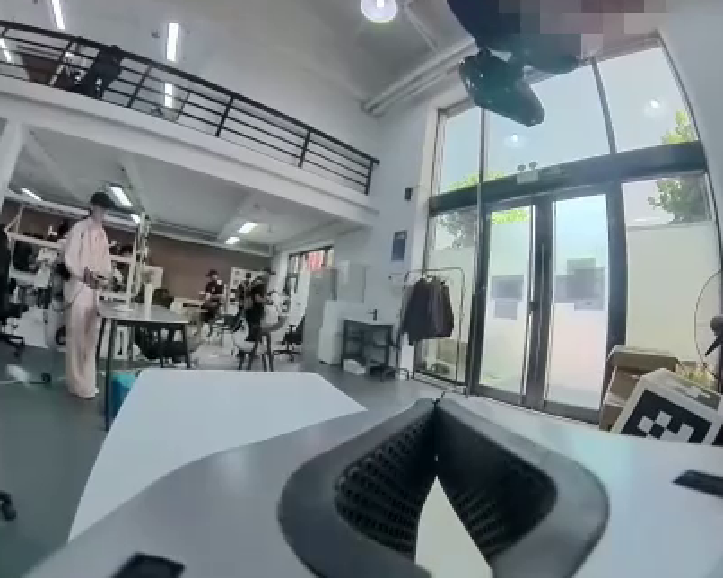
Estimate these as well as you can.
Depth to the point at (345, 72), please. Measure in metres. Digits only.
=> 4.22
So which is further, the point at (542, 341) or the point at (616, 329)?
=> point at (542, 341)
What's the depth of the point at (512, 327) in this frame? Measure in metres. Digits only.
=> 2.73
Based on this photo, what's the distance between the point at (616, 329) and the point at (558, 214)? Measure in metres. Digits only.
=> 1.37
